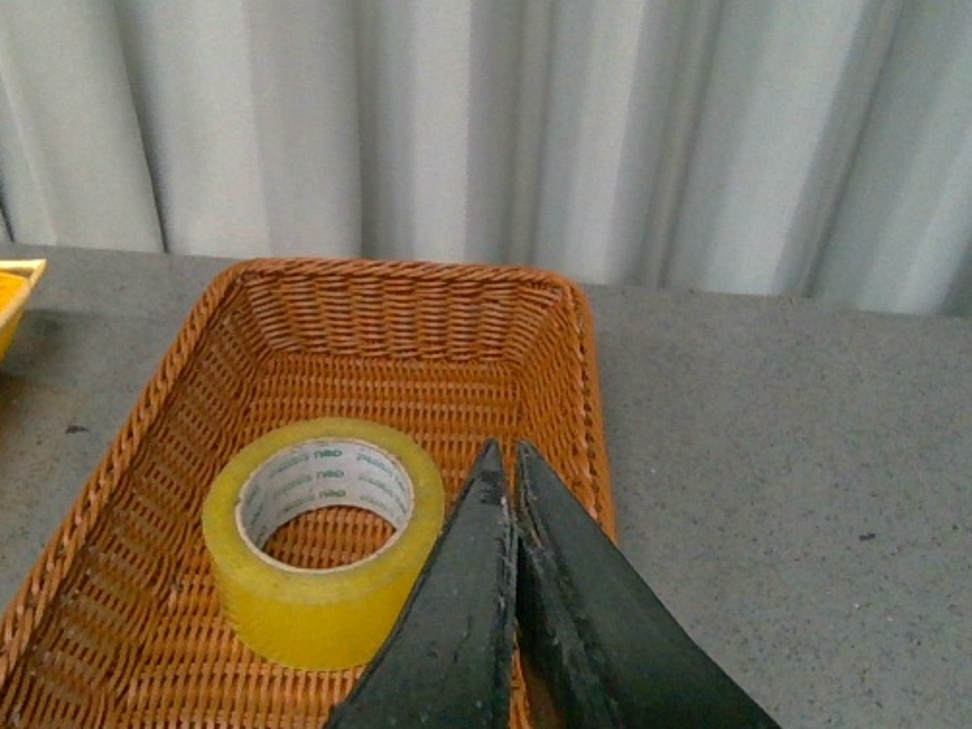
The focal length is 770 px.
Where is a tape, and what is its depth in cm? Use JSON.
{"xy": [310, 619], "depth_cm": 31.6}
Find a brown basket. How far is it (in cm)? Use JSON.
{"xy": [116, 644], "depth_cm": 33.9}
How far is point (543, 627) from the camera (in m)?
0.077
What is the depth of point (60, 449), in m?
0.474
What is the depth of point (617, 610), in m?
0.069
